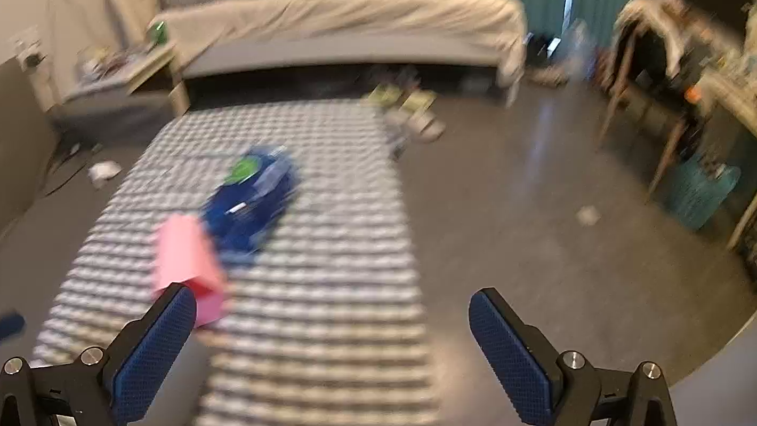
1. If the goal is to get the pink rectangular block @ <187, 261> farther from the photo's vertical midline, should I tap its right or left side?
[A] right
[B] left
A
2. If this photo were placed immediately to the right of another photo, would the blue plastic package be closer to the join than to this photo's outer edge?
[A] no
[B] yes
B
